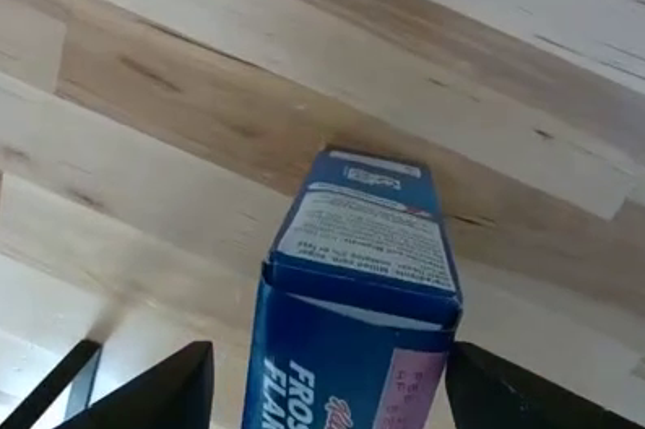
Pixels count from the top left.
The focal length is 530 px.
alignment offset from the gripper axis to the blue box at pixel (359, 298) (centimeters): 0.3 to the right, 1.7 up
